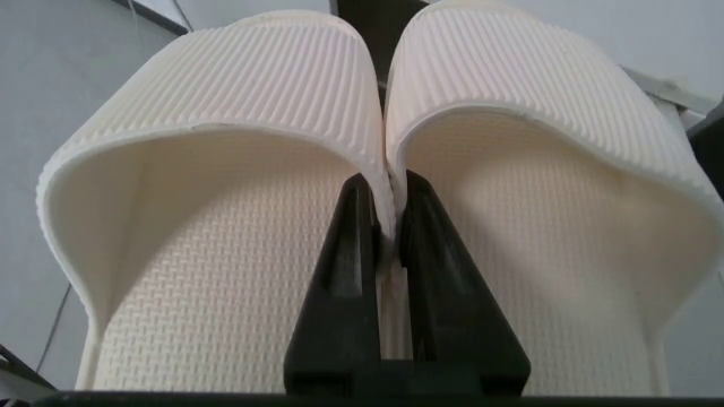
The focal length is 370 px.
<question>Compute the depth of the spot at (146, 222) in camera coordinates.</question>
<answer>16.8 centimetres</answer>
<question>What's the depth to the spot at (302, 190)?</question>
<answer>19.5 centimetres</answer>
<question>The spot at (80, 237) — depth?</question>
<answer>15.6 centimetres</answer>
<question>Distance, the spot at (130, 226) to the spot at (302, 190)?</question>
<answer>8.2 centimetres</answer>
<question>Distance of the spot at (122, 214) from the lens?</question>
<answer>16.2 centimetres</answer>
<question>Tell me if the spot at (111, 234) is beyond 37 centimetres from the camera. Yes or no?</question>
<answer>No</answer>
<question>how far away is the spot at (130, 226) from the camera in this shot</question>
<answer>16.9 centimetres</answer>
<question>In this photo, does the spot at (136, 254) lie less than 30 centimetres from the point the shot was taken from? Yes or no?</question>
<answer>Yes</answer>
